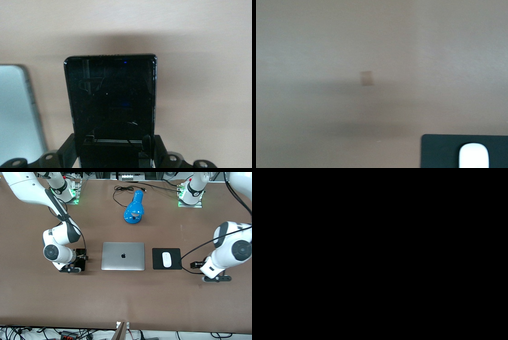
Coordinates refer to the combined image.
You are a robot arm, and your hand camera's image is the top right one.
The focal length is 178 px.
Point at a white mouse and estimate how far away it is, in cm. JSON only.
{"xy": [474, 166], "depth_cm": 36.1}
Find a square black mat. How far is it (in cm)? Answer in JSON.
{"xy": [439, 155], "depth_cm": 38.0}
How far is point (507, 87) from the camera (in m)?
0.343
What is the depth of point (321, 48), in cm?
35.3
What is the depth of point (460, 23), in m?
0.326
